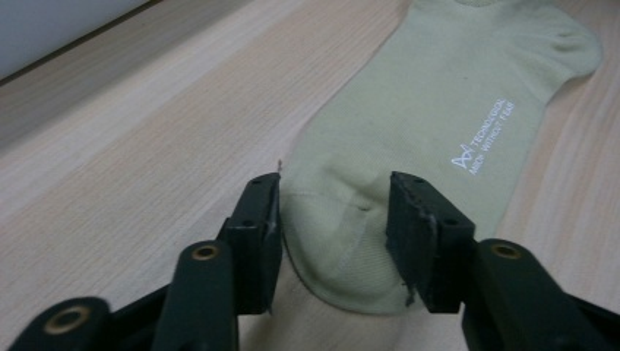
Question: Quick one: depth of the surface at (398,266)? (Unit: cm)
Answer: about 8.9 cm

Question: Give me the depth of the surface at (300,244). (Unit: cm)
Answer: about 10.5 cm

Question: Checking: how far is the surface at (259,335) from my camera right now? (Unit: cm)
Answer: about 9.7 cm

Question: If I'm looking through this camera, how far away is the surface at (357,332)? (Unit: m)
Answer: about 0.100 m

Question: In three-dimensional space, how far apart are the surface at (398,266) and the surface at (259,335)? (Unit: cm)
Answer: about 4.7 cm

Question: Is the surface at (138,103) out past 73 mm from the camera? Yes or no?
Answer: yes

